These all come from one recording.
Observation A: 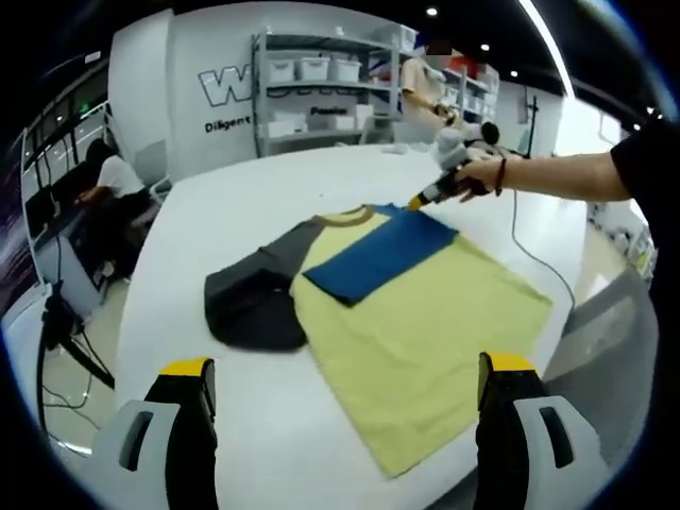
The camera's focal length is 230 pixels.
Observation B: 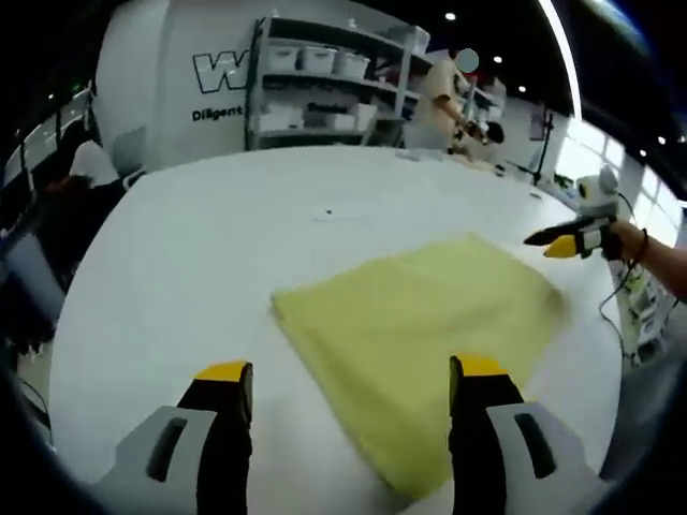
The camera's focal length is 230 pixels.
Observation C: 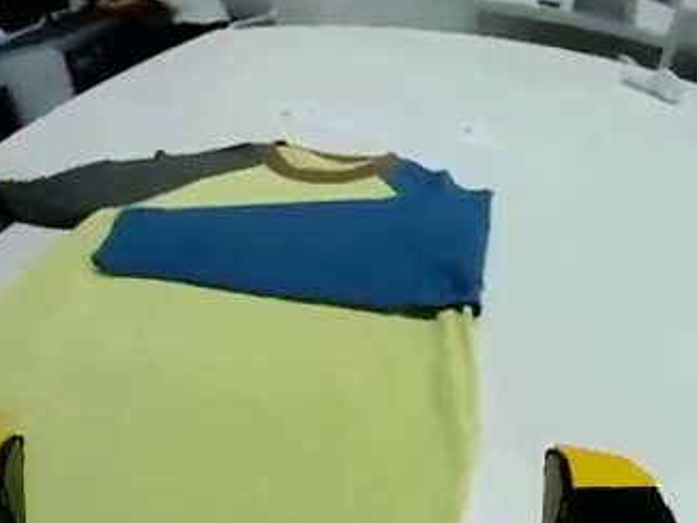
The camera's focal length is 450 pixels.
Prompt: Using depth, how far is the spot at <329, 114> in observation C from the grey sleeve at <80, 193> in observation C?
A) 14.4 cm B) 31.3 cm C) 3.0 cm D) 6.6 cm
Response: B

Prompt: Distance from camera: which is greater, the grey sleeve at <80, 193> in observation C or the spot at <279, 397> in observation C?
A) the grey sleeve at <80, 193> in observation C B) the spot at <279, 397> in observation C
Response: A

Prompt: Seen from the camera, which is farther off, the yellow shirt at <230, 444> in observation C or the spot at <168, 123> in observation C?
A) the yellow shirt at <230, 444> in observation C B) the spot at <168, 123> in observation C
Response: B

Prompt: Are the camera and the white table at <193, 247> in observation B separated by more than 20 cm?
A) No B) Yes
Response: B

